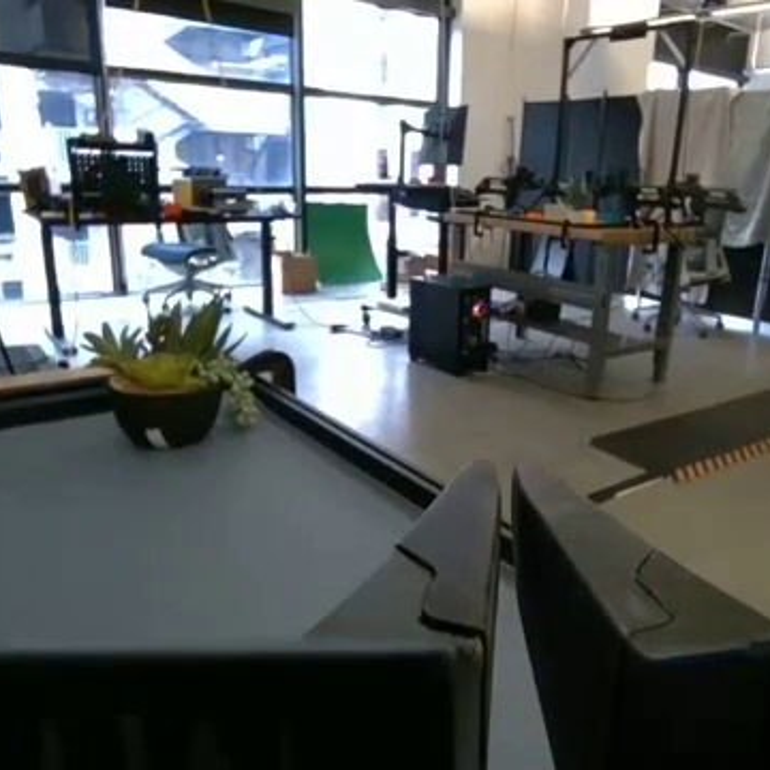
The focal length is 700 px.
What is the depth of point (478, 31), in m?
4.229
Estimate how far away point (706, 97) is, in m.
4.188
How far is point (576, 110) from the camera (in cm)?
407.7
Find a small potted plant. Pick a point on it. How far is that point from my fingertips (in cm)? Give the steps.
Where the fingertips would meet: pixel (517, 501), depth ≈ 10.9 cm
Small potted plant: pixel (172, 364), depth ≈ 60.4 cm
Ahead = object depth − fingertip depth = 60.4 − 10.9 = 49.5 cm
Right of the fingertips ≈ -25.2 cm
Down from the fingertips ≈ -3.4 cm
Total distance = √(ahead² + right² + down²) = √(49.5² + (-25.2)² + (-3.4)²) = 55.6 cm
